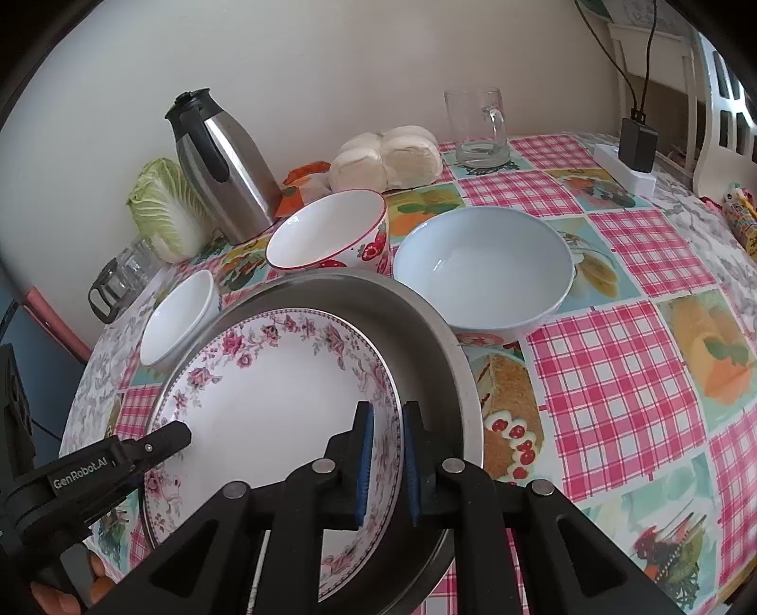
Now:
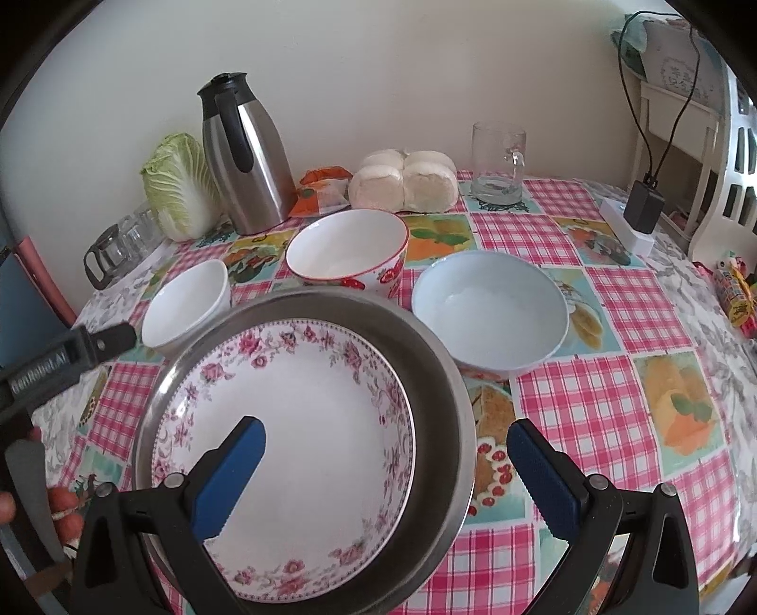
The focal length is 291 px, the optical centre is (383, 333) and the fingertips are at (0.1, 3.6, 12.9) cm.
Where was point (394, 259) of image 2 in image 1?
[373, 232]
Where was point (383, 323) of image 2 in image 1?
[367, 299]
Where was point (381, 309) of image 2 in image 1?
[360, 281]
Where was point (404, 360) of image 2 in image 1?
[397, 338]
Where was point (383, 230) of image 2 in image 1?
[360, 206]
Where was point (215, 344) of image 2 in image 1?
[199, 348]
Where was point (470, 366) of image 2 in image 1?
[469, 330]
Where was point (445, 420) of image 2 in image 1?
[444, 395]
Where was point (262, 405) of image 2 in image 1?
[252, 404]
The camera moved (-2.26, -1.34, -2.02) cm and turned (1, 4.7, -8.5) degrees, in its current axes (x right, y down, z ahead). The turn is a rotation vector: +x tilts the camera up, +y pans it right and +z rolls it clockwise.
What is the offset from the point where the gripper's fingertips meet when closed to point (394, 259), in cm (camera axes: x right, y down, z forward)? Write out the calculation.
Same point in image 1: (373, 232)
Lens distortion: small
Without the rotation = (373, 232) rotated by (-1, -4.7, 8.5) degrees = (364, 235)
Parallax in x = 364 - 394 = -30 px
Pixels from centre = 364 - 383 = -19 px
Depth = (focal length * move right - pixels from centre * move ahead) / parallax = (291 * (-2.26) - (-19) * (-2.02)) / (-30) = (-657.66 - 38.38) / (-30) = -696.04 / (-30) = 23.2 cm
Right of the camera = (x - centre x) * depth / focal length = (394 - 383) * 23.2 / 291 = 0.9 cm
Down from the camera = (y - centre y) * depth / focal length = (259 - 333) * 23.2 / 291 = -5.9 cm
Offset = (right, down, depth) - fingertips = (0.9, -5.9, 23.2) - (0.1, 3.6, 12.9) = (0.8, -9.5, 10.3) cm
Would closing now pinch that exact spot? no
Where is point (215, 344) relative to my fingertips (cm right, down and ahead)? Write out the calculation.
Same point in image 1: (199, 348)
Lens distortion: too large to triangulate
Estimated depth: about 19.8 cm
Right of the camera: about -13.0 cm
Down from the camera: about 0.9 cm
Offset = (right, down, depth) - fingertips = (-13.0, 0.9, 19.8) - (0.1, 3.6, 12.9) = (-13.1, -2.7, 6.9) cm
Would closing now pinch that exact spot? no
